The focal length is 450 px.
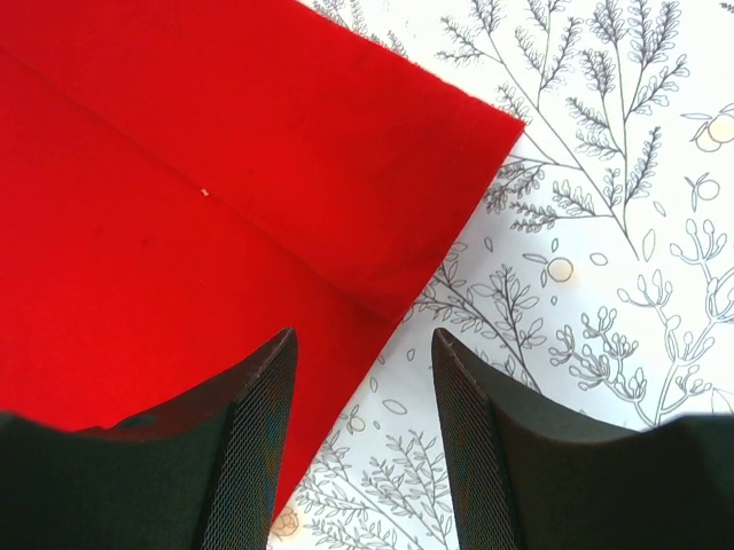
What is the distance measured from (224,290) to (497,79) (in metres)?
0.139

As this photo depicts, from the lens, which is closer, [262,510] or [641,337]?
[262,510]

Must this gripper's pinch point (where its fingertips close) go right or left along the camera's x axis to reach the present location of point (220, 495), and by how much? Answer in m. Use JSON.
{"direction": "left", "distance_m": 0.023}

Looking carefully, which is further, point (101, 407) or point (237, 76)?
point (101, 407)

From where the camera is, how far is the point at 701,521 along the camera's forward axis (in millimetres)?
33

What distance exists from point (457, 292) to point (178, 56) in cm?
15.0

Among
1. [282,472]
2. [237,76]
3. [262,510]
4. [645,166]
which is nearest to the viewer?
[262,510]

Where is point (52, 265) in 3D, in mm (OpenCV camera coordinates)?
(-155, -7, 219)

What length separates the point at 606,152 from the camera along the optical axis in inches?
6.27

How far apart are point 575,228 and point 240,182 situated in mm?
133

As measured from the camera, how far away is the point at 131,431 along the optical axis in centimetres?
6.5

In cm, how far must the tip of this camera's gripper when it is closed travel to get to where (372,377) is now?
4.7

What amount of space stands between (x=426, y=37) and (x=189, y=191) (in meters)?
0.115

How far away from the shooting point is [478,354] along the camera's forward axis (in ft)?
0.587

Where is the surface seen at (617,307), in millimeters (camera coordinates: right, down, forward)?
(92, 10, 165)

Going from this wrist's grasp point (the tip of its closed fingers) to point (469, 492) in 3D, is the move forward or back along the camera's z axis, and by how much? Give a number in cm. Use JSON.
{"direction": "back", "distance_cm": 5.6}

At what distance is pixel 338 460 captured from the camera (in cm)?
19.9

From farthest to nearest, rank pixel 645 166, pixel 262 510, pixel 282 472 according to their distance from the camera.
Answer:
pixel 282 472 → pixel 645 166 → pixel 262 510

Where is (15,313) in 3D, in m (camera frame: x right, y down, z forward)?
(-0.181, 0.017, 0.229)

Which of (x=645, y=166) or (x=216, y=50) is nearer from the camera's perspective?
(x=645, y=166)

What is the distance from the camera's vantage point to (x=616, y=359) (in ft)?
0.549

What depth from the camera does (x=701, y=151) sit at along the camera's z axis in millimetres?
152

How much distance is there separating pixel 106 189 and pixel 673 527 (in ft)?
0.753

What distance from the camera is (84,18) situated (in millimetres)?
192

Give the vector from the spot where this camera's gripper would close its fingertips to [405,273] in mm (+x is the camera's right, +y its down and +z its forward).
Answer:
(16, -22, 24)

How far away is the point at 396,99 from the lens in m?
0.168

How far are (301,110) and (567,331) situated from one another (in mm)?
133
